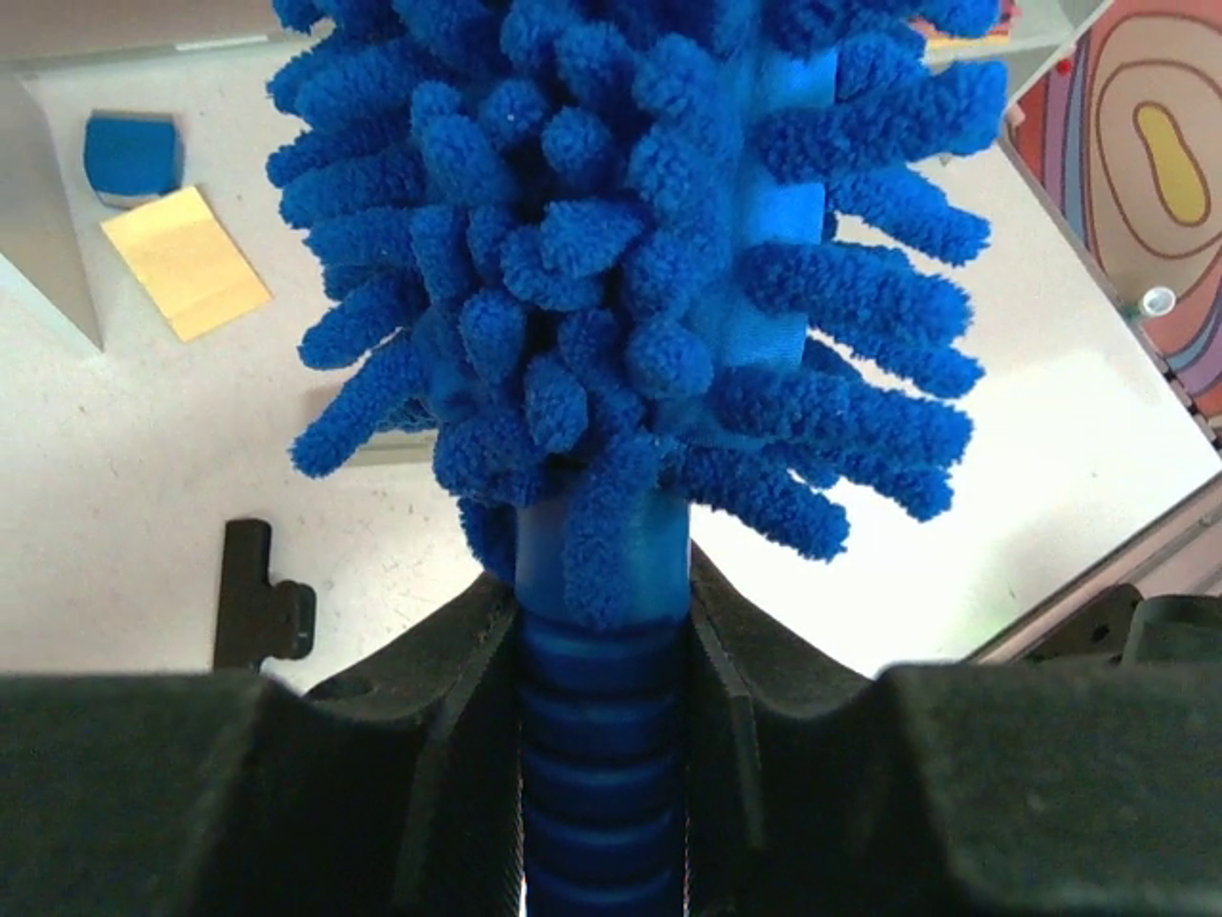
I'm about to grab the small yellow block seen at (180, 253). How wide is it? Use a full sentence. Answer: The width of the small yellow block seen at (180, 253) is 2.0 inches.
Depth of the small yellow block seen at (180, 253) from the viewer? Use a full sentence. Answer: The z-distance from the camera to the small yellow block seen at (180, 253) is 15.7 inches.
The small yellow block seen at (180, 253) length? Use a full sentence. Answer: End to end, the small yellow block seen at (180, 253) spans about 3.0 inches.
